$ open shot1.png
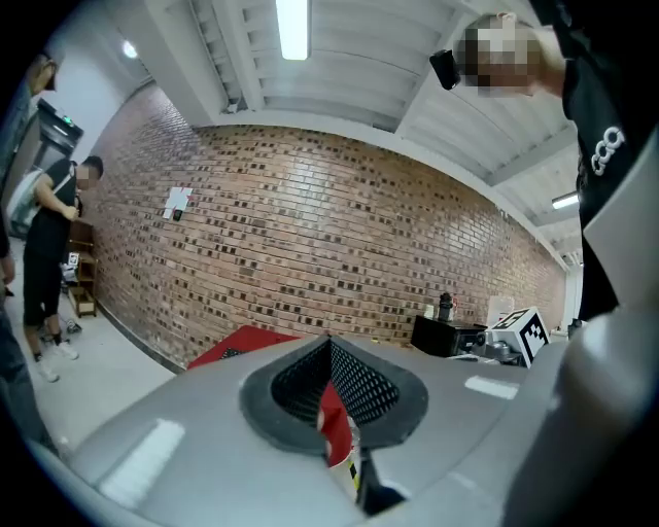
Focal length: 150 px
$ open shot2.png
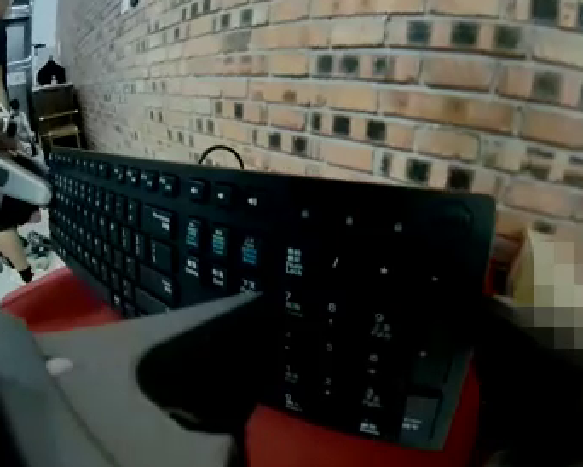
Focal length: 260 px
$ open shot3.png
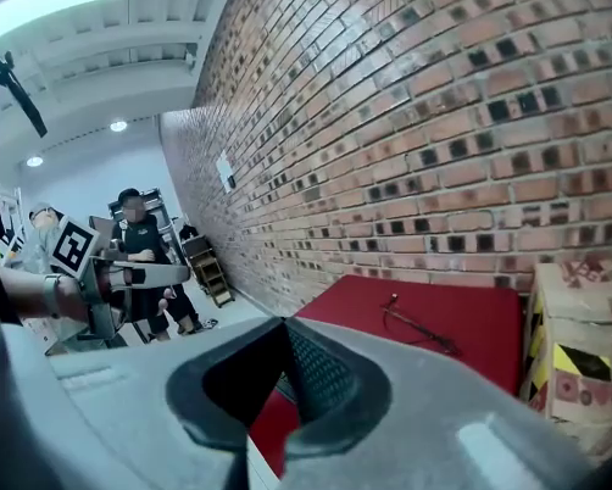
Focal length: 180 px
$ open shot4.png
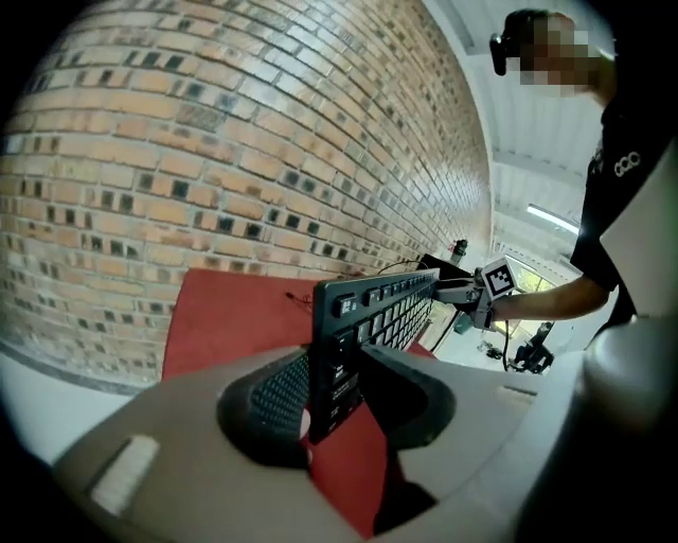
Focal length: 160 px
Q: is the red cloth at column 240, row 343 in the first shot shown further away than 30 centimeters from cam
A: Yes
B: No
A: A: Yes
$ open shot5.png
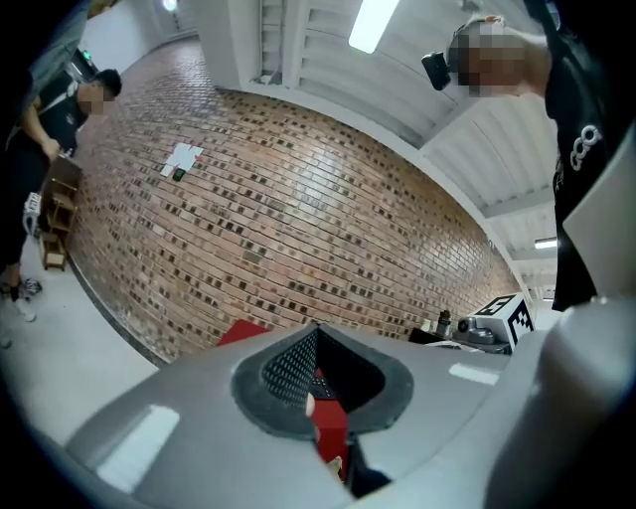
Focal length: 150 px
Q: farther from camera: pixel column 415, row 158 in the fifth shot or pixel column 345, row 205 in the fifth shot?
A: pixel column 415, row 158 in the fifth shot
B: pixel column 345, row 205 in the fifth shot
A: A: pixel column 415, row 158 in the fifth shot
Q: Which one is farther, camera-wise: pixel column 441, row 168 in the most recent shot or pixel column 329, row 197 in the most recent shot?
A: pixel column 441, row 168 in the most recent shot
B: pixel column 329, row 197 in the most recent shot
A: A: pixel column 441, row 168 in the most recent shot
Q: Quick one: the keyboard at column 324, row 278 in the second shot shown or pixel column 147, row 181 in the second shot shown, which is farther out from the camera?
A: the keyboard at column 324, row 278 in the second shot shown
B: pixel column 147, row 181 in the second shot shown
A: B: pixel column 147, row 181 in the second shot shown
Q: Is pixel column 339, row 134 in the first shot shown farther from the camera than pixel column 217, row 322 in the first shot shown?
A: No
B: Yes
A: B: Yes
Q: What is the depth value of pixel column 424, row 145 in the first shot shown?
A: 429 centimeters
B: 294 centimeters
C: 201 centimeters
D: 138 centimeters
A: D: 138 centimeters
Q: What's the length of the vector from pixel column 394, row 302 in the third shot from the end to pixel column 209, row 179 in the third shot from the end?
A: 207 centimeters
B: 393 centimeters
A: A: 207 centimeters
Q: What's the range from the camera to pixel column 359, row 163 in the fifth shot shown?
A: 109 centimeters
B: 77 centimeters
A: A: 109 centimeters
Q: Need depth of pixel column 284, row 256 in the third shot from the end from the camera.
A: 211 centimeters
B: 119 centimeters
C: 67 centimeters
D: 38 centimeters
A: B: 119 centimeters
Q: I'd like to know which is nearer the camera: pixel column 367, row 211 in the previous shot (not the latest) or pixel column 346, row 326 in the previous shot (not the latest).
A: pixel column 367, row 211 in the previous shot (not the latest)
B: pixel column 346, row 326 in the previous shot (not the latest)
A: B: pixel column 346, row 326 in the previous shot (not the latest)
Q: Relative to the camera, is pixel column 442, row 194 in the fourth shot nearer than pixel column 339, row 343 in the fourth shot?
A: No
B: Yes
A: A: No
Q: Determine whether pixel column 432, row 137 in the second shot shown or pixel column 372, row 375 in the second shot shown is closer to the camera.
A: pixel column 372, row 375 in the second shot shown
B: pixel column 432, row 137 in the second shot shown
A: A: pixel column 372, row 375 in the second shot shown
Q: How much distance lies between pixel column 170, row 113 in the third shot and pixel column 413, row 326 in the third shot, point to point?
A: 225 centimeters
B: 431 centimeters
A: B: 431 centimeters
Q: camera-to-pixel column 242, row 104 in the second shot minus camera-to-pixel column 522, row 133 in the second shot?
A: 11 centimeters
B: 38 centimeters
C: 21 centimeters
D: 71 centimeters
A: B: 38 centimeters
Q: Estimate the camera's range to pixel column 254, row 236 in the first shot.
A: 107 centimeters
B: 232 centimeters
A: A: 107 centimeters
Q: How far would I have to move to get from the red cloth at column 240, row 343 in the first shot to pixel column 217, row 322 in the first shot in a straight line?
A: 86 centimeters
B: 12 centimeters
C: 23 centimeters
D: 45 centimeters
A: D: 45 centimeters
